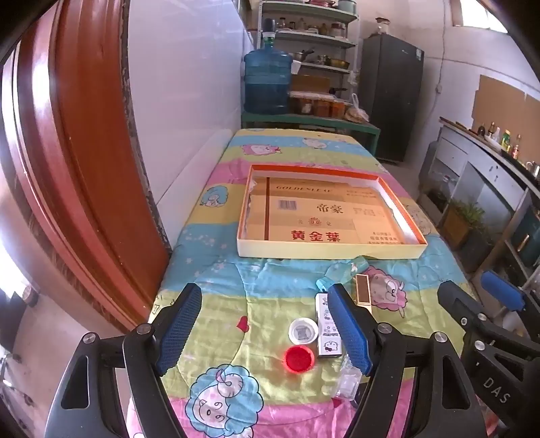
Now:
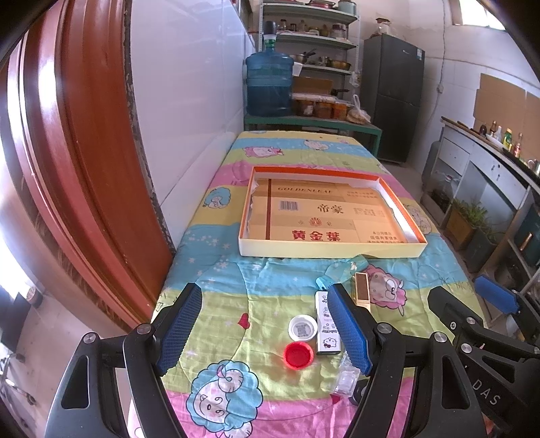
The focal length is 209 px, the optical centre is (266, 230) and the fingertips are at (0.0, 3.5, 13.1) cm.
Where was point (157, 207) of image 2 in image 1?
[152, 205]
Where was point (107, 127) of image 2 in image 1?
[101, 124]
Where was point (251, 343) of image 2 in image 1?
[251, 346]
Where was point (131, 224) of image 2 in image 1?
[125, 224]
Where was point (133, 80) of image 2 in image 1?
[129, 74]
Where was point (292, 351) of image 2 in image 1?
[292, 354]
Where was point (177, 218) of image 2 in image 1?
[173, 217]
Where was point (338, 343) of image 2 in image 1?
[339, 346]
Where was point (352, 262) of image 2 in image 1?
[352, 264]
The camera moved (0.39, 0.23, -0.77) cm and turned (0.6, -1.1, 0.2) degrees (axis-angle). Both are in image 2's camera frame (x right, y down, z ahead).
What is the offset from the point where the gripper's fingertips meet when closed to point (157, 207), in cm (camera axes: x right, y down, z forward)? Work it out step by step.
In image 1: (152, 205)
Lens distortion: too large to triangulate
Estimated depth ≈ 24.5 cm
Right of the camera ≈ -14.2 cm
Down from the camera ≈ -3.1 cm
From the fingertips = (right, down, depth) - fingertips = (-14.2, -3.1, 24.5) - (0.0, 3.5, 13.1) = (-14.2, -6.6, 11.4) cm
Between the fingers? no
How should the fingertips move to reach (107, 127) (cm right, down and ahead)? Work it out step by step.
In image 1: (101, 124)
Lens distortion: too large to triangulate
Estimated depth ≈ 13.3 cm
Right of the camera ≈ -14.7 cm
Down from the camera ≈ -9.5 cm
From the fingertips = (right, down, depth) - fingertips = (-14.7, -9.5, 13.3) - (0.0, 3.5, 13.1) = (-14.7, -13.0, 0.2) cm
Between the fingers? no
